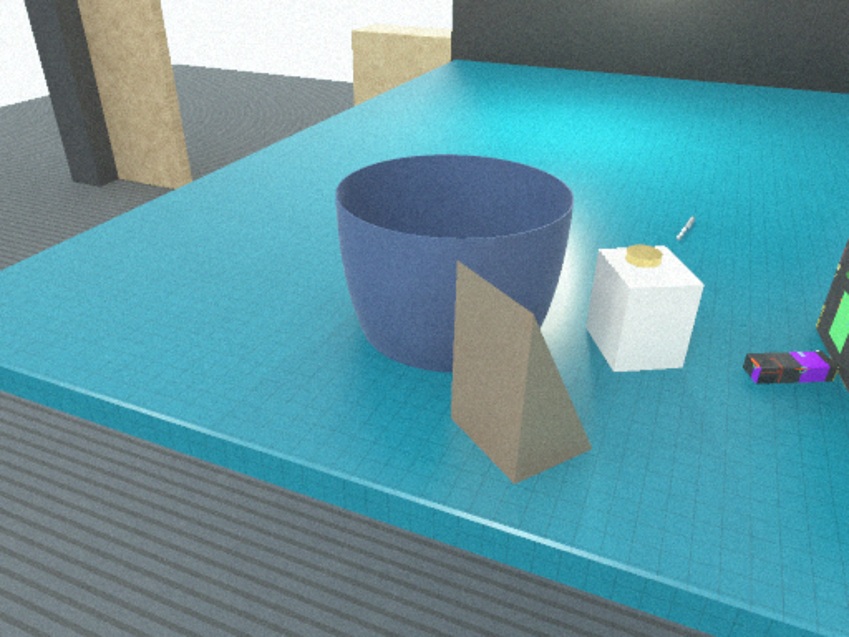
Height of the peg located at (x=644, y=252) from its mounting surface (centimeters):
0.7
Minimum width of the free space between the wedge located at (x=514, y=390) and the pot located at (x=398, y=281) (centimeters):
2.5
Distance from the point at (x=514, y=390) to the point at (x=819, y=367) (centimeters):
26.0
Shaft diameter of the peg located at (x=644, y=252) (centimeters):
2.6
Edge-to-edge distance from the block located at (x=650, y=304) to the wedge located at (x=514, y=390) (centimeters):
7.2
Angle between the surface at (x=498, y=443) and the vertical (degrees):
0
